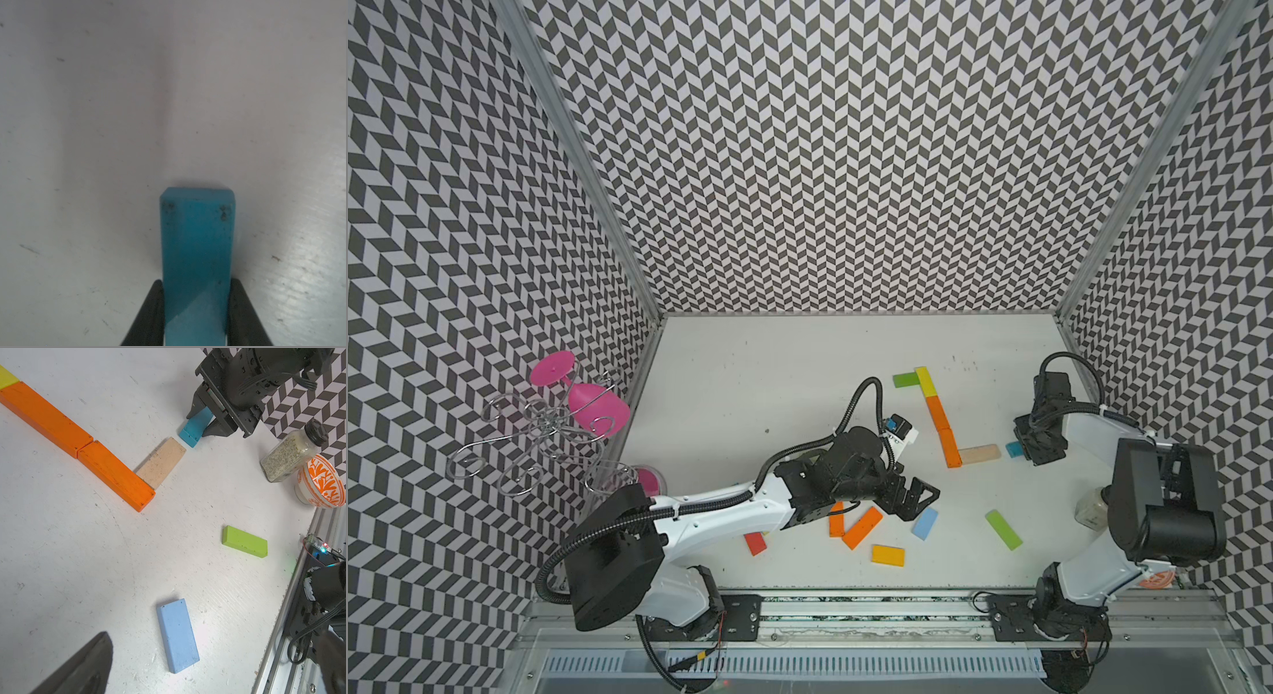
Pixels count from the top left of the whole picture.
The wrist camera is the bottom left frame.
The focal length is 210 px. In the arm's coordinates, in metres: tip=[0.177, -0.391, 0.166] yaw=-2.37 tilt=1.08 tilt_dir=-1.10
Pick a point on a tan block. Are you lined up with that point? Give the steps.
Tan block: pixel (162, 467)
Spot straight below the gripper: (128, 641)
Error right in the picture ≈ 0.007 m
Error up in the picture ≈ 0.190 m
Picture right, in the arm's axes = (cos(yaw), sin(yaw)) = (cos(-2.37), sin(-2.37)) = (-0.717, -0.697)
Picture up, in the arm's axes = (-sin(yaw), cos(yaw)) = (0.697, -0.717)
Move = error right × picture right + error up × picture up = 0.007 × (-0.717, -0.697) + 0.190 × (0.697, -0.717) = (0.127, -0.141) m
Goal = tip + move = (0.177, -0.391) + (0.127, -0.141) = (0.304, -0.532) m
Length of the move = √(0.127² + (-0.141)²) = 0.190 m
Lined up (within 0.02 m)? 0.190 ≥ 0.02, so no
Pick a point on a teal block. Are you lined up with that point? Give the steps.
Teal block: pixel (192, 432)
Spot straight below the gripper: (128, 641)
Error right in the picture ≈ 0.047 m
Error up in the picture ≈ 0.269 m
Picture right, in the arm's axes = (cos(yaw), sin(yaw)) = (cos(-2.37), sin(-2.37)) = (-0.717, -0.697)
Picture up, in the arm's axes = (-sin(yaw), cos(yaw)) = (0.697, -0.717)
Move = error right × picture right + error up × picture up = 0.047 × (-0.717, -0.697) + 0.269 × (0.697, -0.717) = (0.154, -0.226) m
Goal = tip + move = (0.177, -0.391) + (0.154, -0.226) = (0.331, -0.617) m
Length of the move = √(0.154² + (-0.226)²) = 0.273 m
Lined up (within 0.02 m)? 0.273 ≥ 0.02, so no
